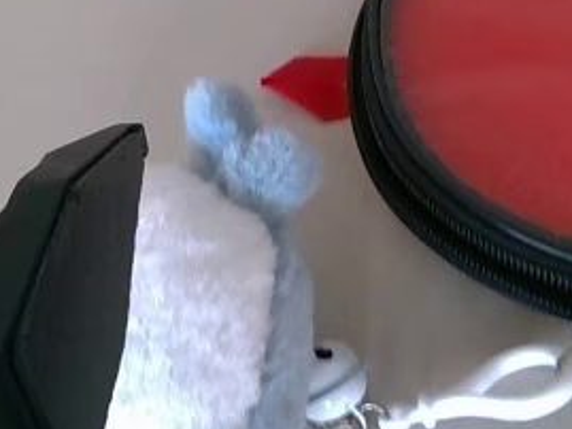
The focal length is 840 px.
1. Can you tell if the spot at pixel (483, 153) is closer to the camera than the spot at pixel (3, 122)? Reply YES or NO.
YES
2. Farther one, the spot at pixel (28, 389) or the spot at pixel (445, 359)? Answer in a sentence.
Looking at the spot at pixel (28, 389) and the spot at pixel (445, 359), the one further back is the spot at pixel (445, 359).
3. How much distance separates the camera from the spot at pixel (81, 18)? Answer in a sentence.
The range from the camera to the spot at pixel (81, 18) is 313 millimetres.
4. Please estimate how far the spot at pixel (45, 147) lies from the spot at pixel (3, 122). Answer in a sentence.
As the crow flies, the spot at pixel (45, 147) to the spot at pixel (3, 122) is 23 millimetres.
